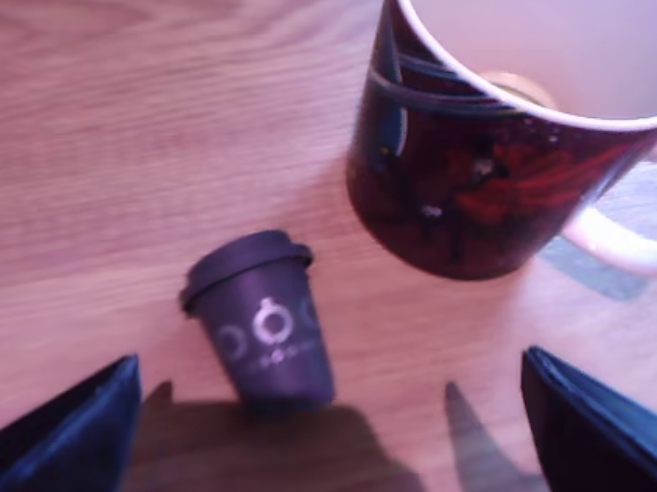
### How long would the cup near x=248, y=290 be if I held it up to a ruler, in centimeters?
I'd guess 4.1 centimeters.

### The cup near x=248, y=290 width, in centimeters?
Looks like 2.6 centimeters.

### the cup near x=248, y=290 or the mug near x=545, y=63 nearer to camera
The cup is closest.

